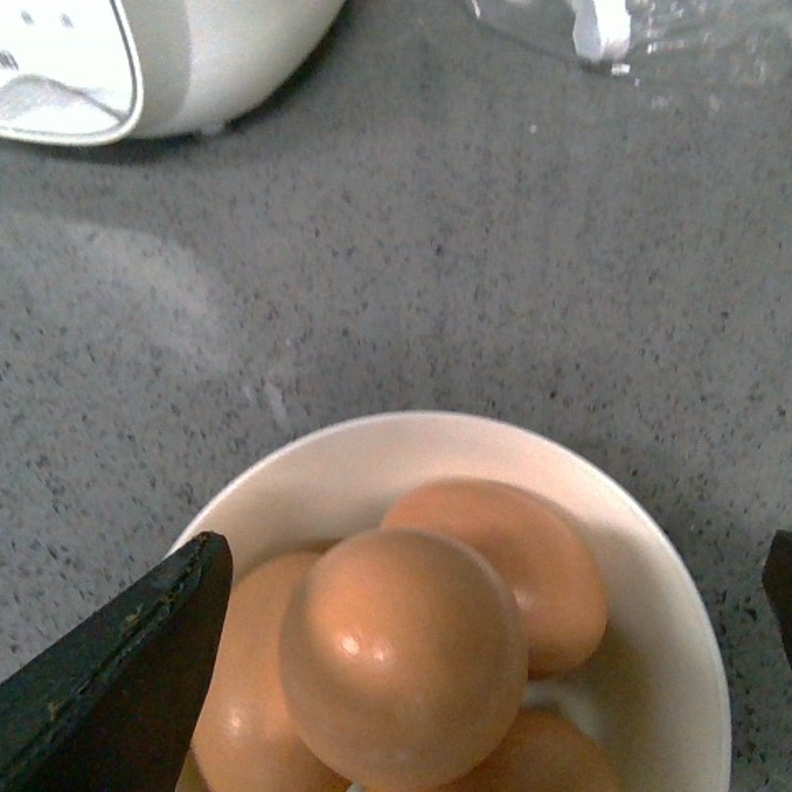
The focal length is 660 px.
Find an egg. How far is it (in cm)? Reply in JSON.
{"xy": [405, 650], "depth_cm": 9.2}
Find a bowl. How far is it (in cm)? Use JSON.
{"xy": [345, 482], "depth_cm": 15.9}
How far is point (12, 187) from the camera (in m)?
0.29
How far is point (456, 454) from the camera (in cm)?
15.7
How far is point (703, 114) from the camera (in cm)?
30.4
